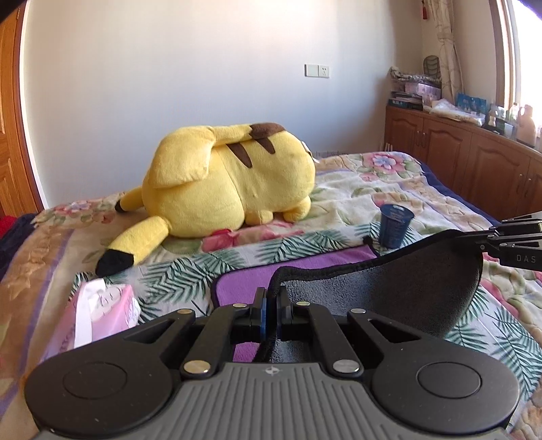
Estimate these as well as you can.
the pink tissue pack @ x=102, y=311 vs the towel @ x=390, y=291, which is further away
the pink tissue pack

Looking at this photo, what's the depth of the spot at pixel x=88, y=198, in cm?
130.2 cm

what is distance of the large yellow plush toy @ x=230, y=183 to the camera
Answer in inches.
19.4 in

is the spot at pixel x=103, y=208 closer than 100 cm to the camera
yes

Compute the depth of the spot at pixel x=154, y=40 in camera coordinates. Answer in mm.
970 mm

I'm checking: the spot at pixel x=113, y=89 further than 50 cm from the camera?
yes

